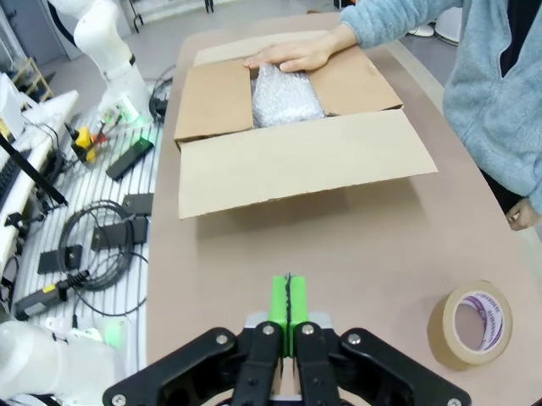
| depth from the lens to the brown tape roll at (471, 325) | 0.333 m |
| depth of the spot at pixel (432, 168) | 0.360 m |
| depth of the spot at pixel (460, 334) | 0.329 m |
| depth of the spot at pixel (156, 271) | 0.432 m |
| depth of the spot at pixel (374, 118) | 0.413 m |
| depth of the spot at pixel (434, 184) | 0.462 m |
